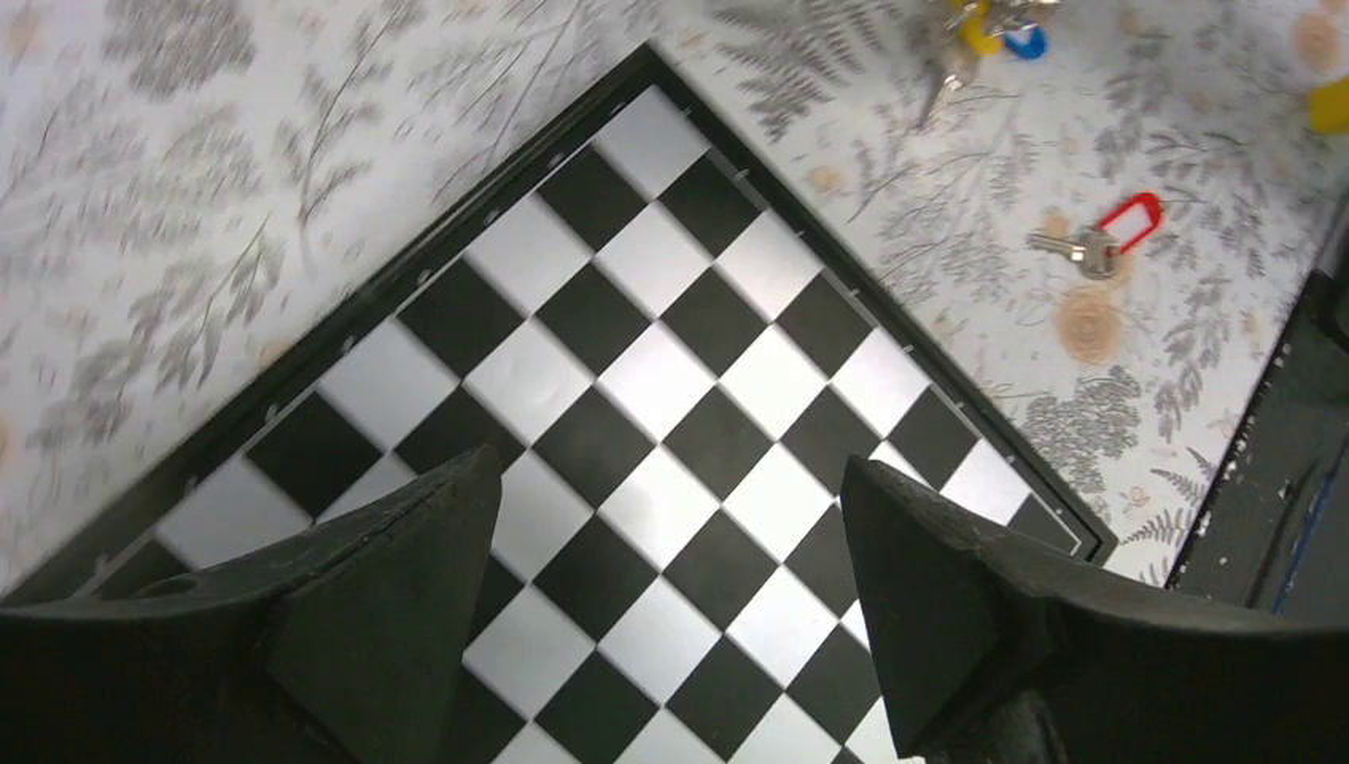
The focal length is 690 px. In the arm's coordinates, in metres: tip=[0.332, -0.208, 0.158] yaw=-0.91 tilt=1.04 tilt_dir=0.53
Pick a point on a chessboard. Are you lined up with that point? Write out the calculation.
Chessboard: at (630, 325)
Going straight down, the gripper lands at: (600, 483)
Gap right in the image ≈ 0.011 m
Gap up in the image ≈ 0.063 m
Image right, in the arm's axes = (cos(yaw), sin(yaw)) = (cos(-0.91), sin(-0.91)) = (0.614, -0.790)
Image up, in the arm's axes = (-sin(yaw), cos(yaw)) = (0.790, 0.614)
Move = gap right * image right + gap up * image up = 0.011 * (0.614, -0.790) + 0.063 * (0.790, 0.614) = (0.057, 0.030) m
Target = tip + move = (0.332, -0.208) + (0.057, 0.030) = (0.389, -0.178) m
Distance to move = sqrt(0.057^2 + 0.030^2) = 0.064 m
Lined up (within 0.02 m)? 0.064 >= 0.02, so no
